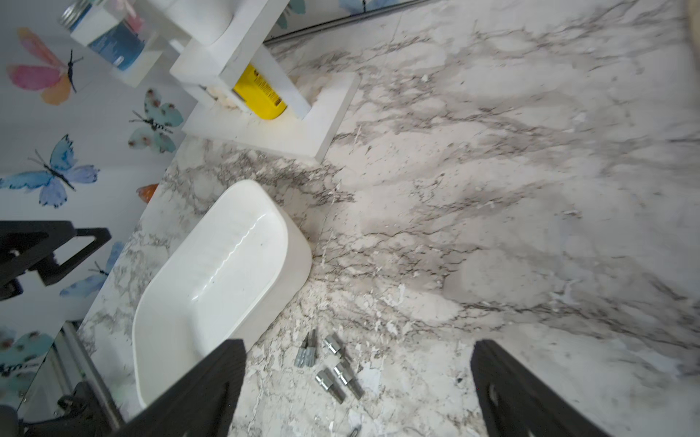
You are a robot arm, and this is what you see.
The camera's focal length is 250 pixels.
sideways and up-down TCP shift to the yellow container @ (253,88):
15.1 cm left / 8.4 cm up
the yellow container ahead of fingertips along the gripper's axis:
34.8 cm
